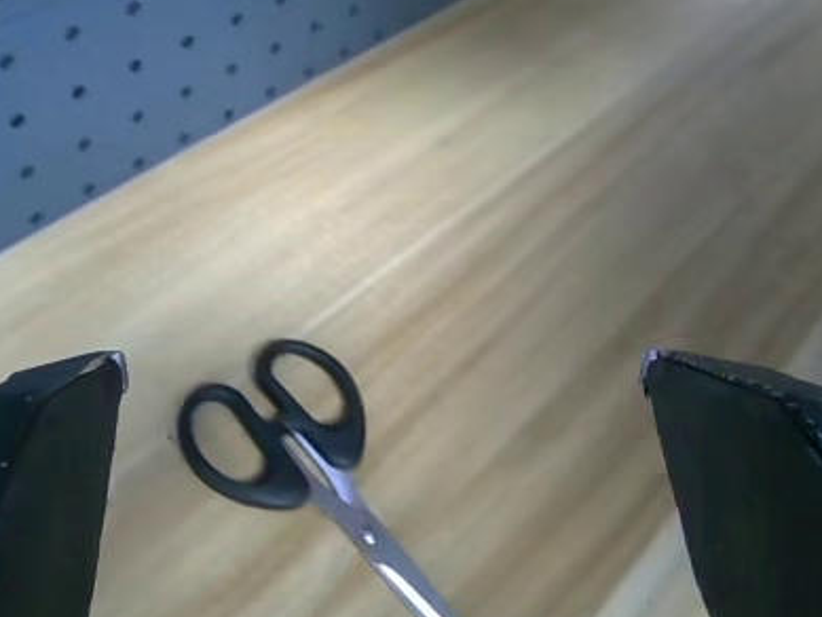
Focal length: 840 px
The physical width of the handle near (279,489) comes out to 3cm.
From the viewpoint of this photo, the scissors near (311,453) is 29cm away.
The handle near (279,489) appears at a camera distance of 27cm.
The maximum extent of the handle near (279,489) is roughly 5cm.
